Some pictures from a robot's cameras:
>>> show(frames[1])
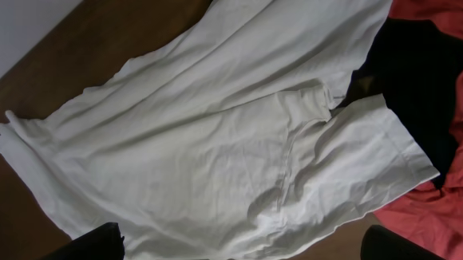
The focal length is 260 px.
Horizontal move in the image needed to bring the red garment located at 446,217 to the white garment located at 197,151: left.
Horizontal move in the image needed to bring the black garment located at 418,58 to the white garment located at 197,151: left.
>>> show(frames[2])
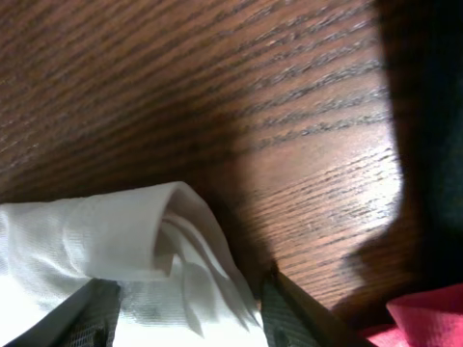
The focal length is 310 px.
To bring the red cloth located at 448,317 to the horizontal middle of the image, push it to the left.
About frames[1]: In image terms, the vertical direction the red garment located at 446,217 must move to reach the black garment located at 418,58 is up.
